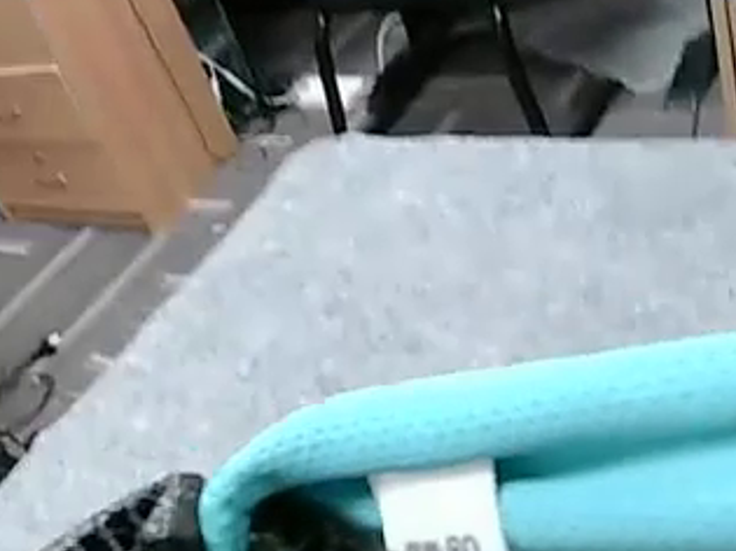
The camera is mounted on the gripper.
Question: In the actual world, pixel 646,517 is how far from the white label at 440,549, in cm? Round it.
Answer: 2 cm

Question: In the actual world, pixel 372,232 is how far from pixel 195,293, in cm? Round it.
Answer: 13 cm

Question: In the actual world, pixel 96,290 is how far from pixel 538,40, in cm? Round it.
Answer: 100 cm

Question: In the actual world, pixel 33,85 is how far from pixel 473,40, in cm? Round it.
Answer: 88 cm

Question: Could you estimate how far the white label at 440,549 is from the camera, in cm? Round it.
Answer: 11 cm

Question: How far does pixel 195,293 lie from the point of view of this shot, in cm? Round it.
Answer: 69 cm

